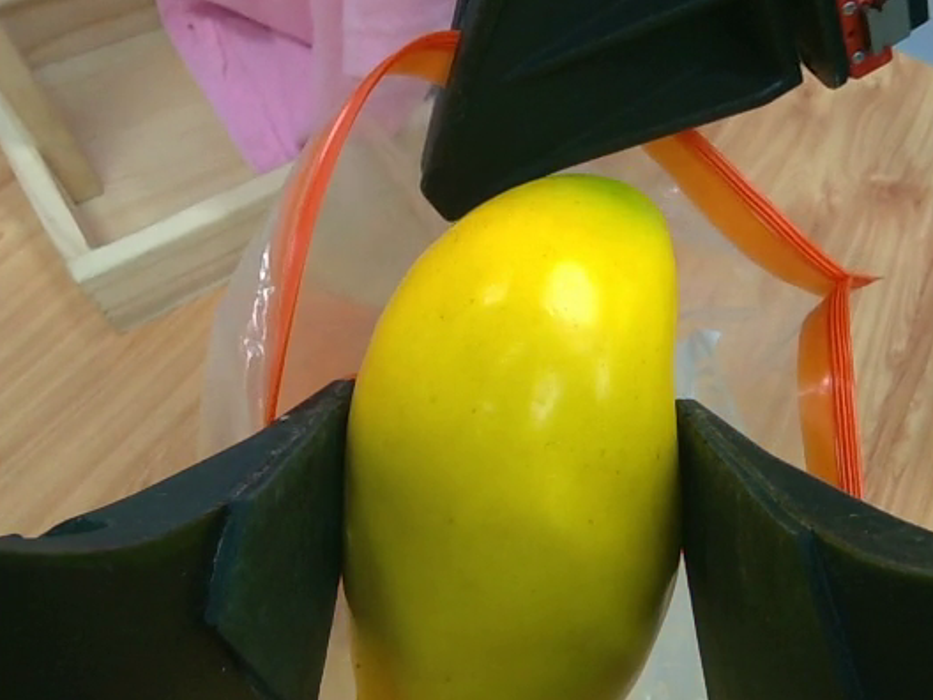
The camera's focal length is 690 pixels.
- Say how far the tool tip is from the yellow toy fruit. Round it.
- Close to 5 centimeters.
